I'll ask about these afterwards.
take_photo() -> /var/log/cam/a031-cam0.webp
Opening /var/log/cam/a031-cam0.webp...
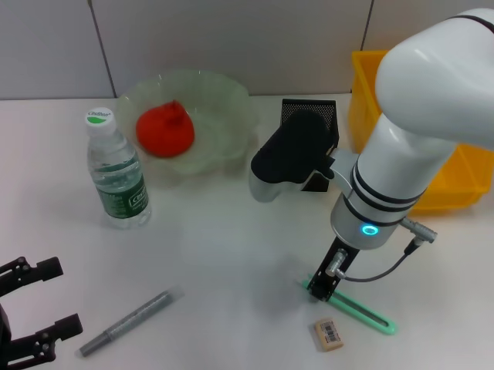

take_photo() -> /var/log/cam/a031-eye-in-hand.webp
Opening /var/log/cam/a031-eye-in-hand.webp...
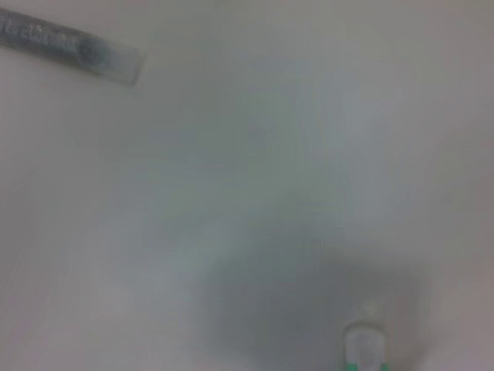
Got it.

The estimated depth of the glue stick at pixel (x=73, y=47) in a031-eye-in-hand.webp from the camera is 198 millimetres.
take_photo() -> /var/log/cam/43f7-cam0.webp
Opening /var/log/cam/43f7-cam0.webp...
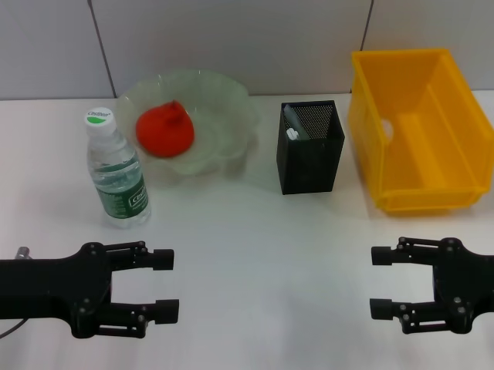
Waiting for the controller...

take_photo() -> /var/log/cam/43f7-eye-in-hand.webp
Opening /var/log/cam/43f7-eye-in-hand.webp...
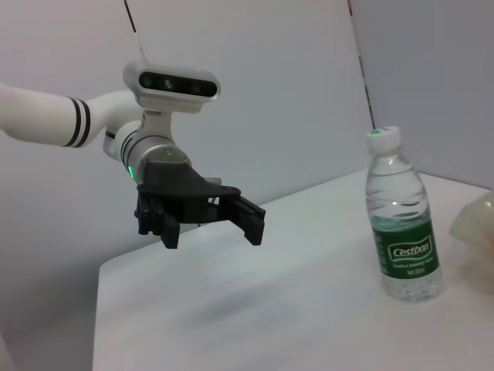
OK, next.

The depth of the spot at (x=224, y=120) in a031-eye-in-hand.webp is 204 millimetres.
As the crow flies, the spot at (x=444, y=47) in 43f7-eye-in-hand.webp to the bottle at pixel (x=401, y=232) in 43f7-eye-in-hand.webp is 370 millimetres.
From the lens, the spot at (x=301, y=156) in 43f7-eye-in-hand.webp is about 942 millimetres away.
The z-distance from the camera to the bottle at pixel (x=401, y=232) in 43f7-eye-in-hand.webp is 462 millimetres.
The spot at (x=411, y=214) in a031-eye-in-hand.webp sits 197 millimetres from the camera.
